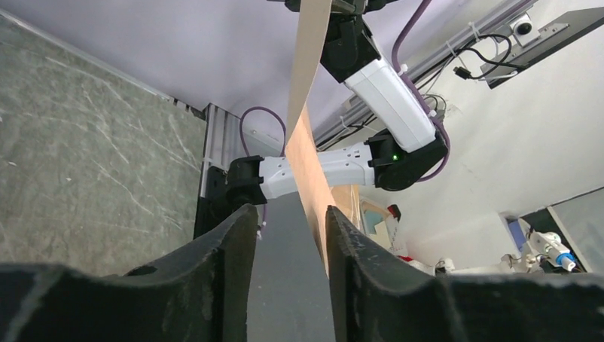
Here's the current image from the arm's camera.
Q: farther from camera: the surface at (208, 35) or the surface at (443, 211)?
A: The surface at (443, 211).
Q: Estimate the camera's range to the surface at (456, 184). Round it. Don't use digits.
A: One hundred seventy-six centimetres.
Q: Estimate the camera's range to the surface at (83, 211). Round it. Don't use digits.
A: Forty-eight centimetres.
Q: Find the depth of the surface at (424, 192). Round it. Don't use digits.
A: One hundred seventy-eight centimetres.
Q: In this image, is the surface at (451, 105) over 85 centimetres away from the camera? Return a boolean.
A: True
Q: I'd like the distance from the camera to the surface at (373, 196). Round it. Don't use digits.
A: One hundred sixty-four centimetres.
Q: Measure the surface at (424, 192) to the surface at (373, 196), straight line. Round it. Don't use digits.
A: Thirty-four centimetres.
